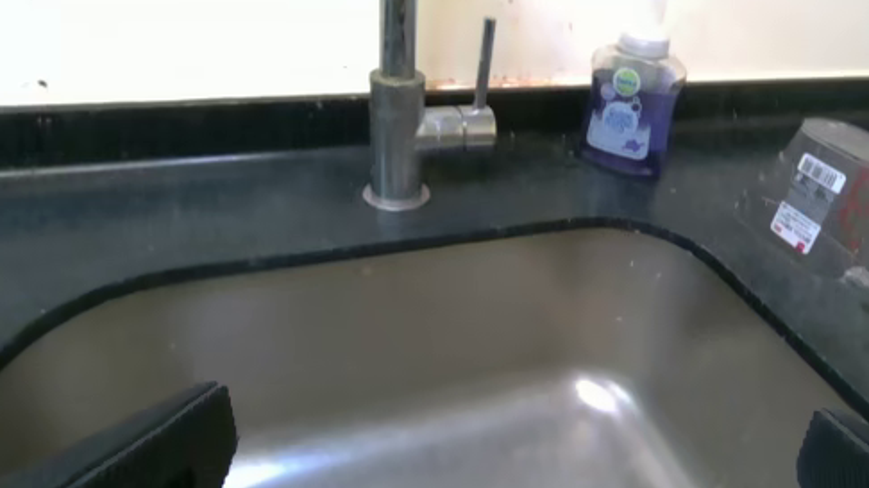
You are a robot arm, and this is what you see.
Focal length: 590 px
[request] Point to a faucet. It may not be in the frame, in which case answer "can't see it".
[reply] (394, 56)
